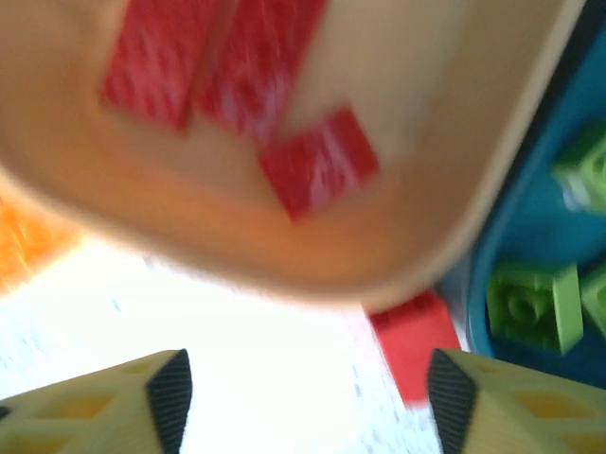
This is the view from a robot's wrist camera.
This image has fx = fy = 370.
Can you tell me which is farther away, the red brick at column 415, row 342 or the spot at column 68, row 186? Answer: red brick at column 415, row 342
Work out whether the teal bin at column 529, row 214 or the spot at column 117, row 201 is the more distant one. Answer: teal bin at column 529, row 214
